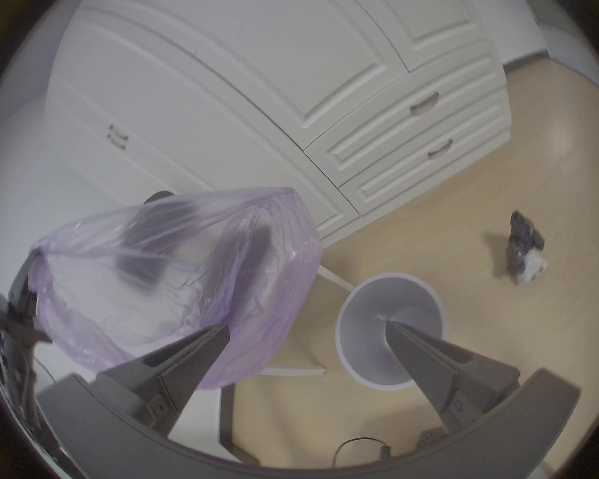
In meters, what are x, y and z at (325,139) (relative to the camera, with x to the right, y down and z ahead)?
(0.078, -0.300, 0.466)

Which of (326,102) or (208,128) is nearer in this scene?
(326,102)

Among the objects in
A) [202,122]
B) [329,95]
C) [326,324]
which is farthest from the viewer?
[326,324]

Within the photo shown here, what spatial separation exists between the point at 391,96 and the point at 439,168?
1.123 feet

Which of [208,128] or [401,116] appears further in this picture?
[208,128]

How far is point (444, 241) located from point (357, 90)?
535 mm

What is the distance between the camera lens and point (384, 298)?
0.389 metres

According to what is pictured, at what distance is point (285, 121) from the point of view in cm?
43.2

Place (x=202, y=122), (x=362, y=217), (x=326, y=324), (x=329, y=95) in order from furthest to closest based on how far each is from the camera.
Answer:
(x=362, y=217), (x=326, y=324), (x=202, y=122), (x=329, y=95)

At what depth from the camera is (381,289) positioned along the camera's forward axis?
1.201 feet

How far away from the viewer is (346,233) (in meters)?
0.789

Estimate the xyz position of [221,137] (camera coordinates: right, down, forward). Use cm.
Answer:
(-24.4, -31.8, 45.7)

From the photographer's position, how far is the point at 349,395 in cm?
41.8

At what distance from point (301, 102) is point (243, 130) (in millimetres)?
189

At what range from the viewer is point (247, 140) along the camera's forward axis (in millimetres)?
471

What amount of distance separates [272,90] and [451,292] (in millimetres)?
754

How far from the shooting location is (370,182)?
1.888ft

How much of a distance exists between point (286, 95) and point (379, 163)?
0.364 metres

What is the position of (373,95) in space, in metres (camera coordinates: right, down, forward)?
(0.203, -0.399, 0.359)

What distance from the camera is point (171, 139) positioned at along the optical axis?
44.0 centimetres

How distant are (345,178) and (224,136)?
423mm

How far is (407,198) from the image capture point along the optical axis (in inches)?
24.63

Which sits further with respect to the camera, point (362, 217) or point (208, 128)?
point (362, 217)
